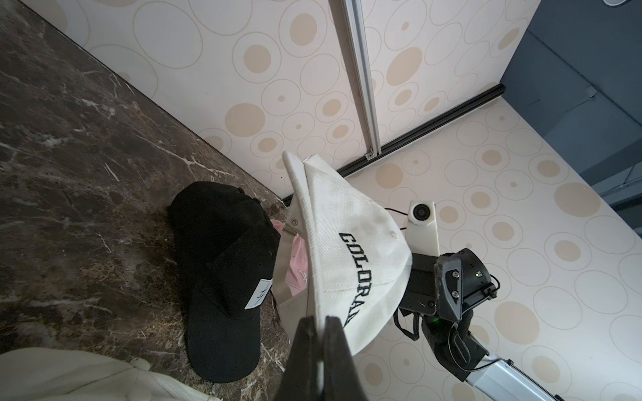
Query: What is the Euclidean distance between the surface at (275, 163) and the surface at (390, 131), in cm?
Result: 44.7
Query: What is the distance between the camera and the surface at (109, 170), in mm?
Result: 295
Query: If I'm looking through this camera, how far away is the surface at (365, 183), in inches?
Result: 36.2
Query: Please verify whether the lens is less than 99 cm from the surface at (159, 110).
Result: yep
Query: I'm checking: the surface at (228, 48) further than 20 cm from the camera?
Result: yep
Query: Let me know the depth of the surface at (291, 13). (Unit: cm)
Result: 43.5
